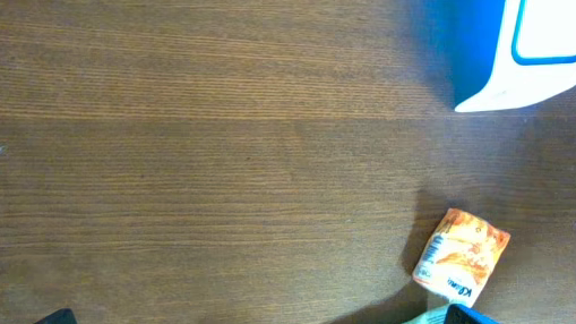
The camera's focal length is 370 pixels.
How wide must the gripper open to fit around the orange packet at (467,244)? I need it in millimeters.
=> Close to 60 mm.
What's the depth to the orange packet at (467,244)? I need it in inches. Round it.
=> Its depth is about 12 in.
